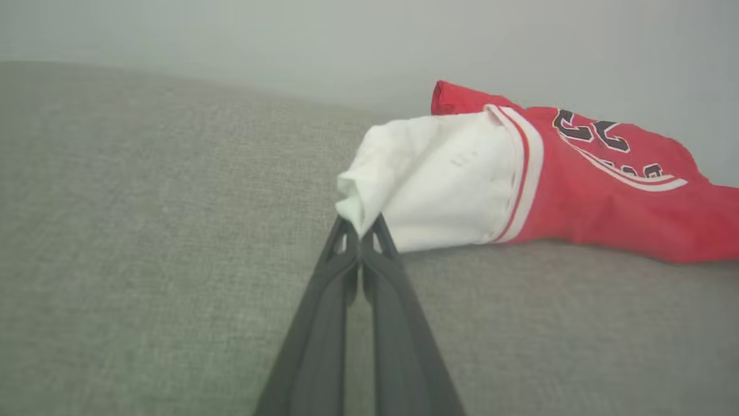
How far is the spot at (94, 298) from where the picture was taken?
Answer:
Around 11.2 cm
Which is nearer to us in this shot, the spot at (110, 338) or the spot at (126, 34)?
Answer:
The spot at (110, 338)
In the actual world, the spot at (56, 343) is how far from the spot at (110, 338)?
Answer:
Around 1.8 cm
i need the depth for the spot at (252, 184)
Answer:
Around 17.1 cm
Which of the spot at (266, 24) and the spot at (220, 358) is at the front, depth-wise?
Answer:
The spot at (220, 358)
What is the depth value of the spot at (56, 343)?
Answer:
Around 10.0 cm
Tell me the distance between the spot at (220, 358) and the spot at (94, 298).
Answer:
Around 5.6 cm
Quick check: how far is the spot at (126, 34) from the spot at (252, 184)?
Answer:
Around 36.7 cm
